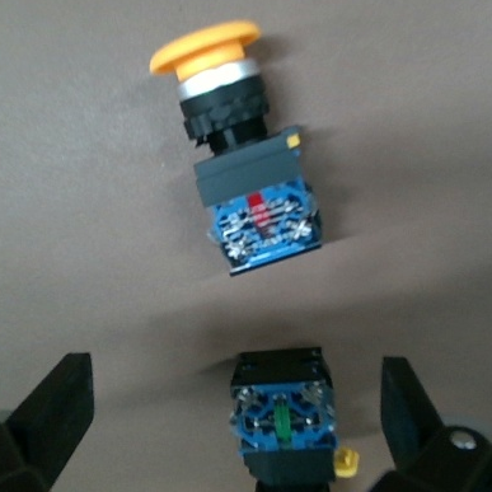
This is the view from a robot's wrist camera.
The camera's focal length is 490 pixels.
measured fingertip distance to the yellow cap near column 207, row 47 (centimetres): 10.5
